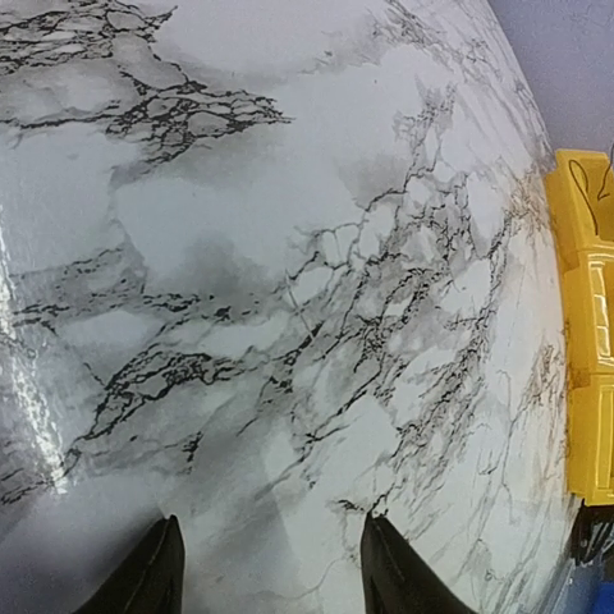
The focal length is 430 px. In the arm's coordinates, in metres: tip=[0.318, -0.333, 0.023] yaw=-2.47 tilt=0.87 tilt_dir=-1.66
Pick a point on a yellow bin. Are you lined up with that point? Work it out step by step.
Yellow bin: at (601, 294)
Going straight down, the gripper lands at: (229, 522)
Offset right in the image ≈ 0.389 m
Offset up in the image ≈ 0.104 m
Image right, in the arm's axes = (cos(yaw), sin(yaw)) = (cos(-2.47), sin(-2.47)) = (-0.783, -0.622)
Image up, in the arm's axes = (-sin(yaw), cos(yaw)) = (0.622, -0.783)
Move = offset right * image right + offset up * image up = 0.389 * (-0.783, -0.622) + 0.104 * (0.622, -0.783) = (-0.240, -0.323) m
Goal = tip + move = (0.318, -0.333) + (-0.240, -0.323) = (0.078, -0.656) m
Distance to move = sqrt((-0.240)^2 + (-0.323)^2) = 0.402 m
Lined up (within 0.02 m)? 0.402 >= 0.02, so no
